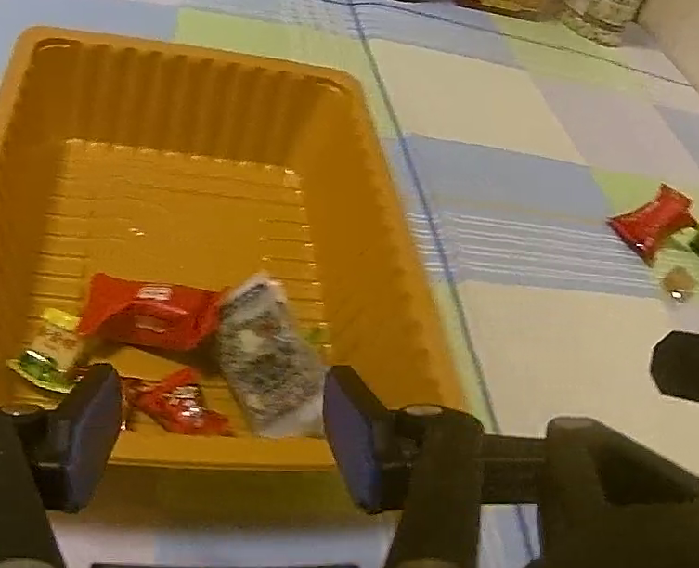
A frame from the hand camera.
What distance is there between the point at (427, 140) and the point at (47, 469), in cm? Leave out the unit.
47.1
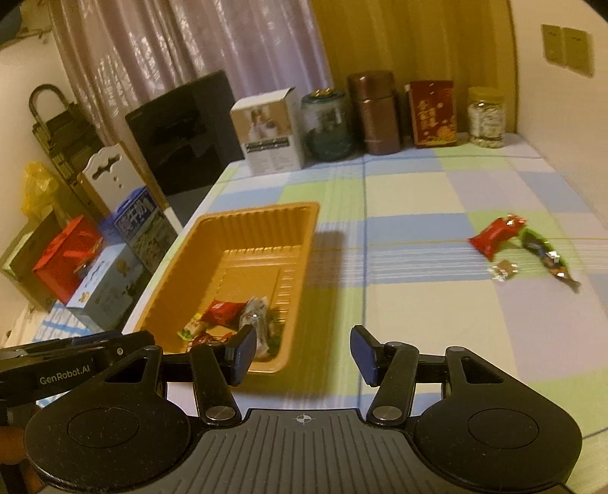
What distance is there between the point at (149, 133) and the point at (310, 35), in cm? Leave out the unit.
95.8
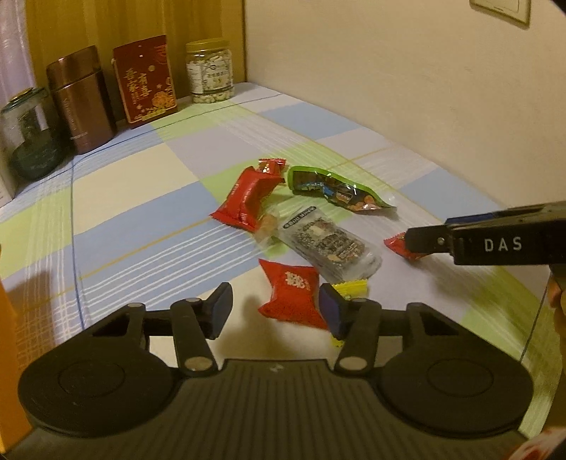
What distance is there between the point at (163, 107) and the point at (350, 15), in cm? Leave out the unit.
38.9
